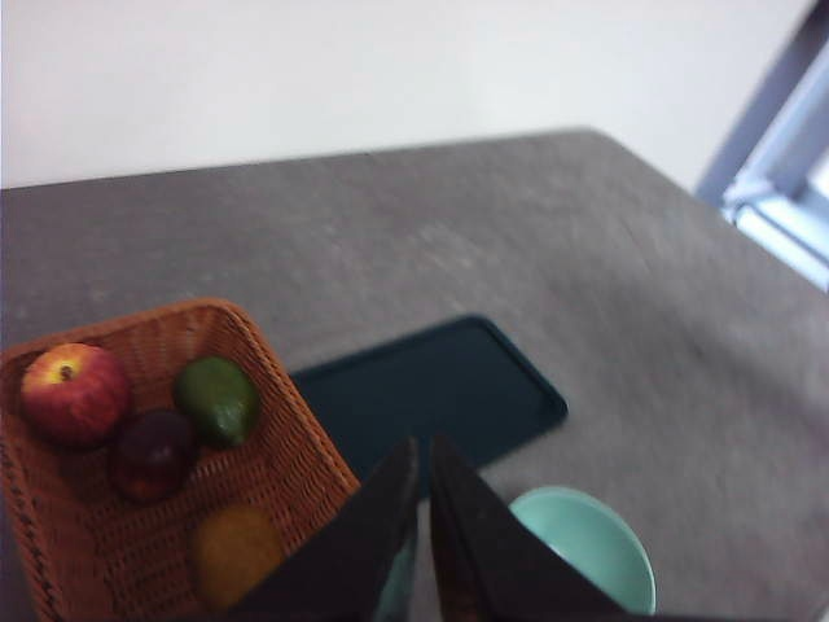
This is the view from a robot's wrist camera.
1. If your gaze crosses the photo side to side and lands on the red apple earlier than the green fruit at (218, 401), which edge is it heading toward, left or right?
right
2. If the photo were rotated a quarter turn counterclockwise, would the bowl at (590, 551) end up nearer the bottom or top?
top
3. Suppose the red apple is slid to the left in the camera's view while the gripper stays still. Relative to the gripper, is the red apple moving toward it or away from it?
away from it
